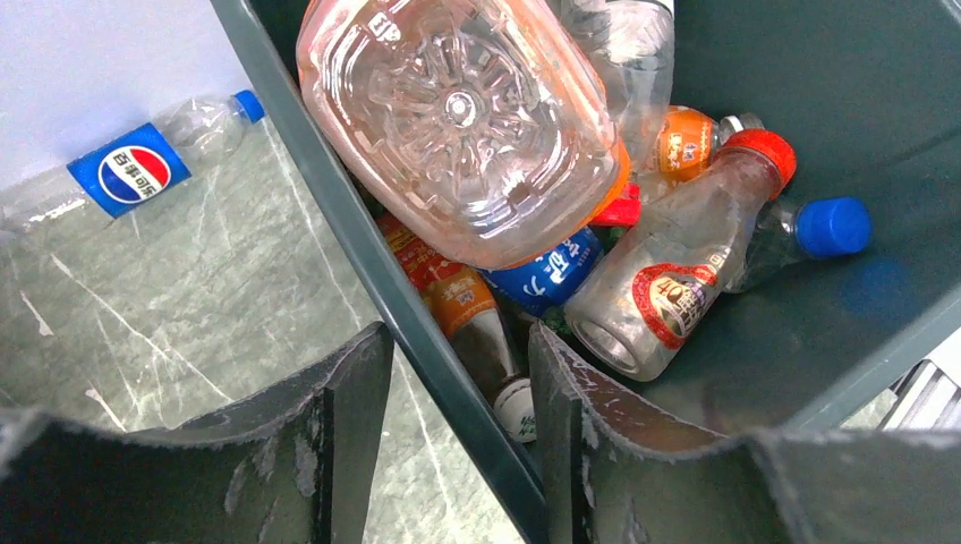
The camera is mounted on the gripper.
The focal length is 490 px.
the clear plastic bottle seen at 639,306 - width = 55 mm
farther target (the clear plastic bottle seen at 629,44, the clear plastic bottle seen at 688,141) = the clear plastic bottle seen at 688,141
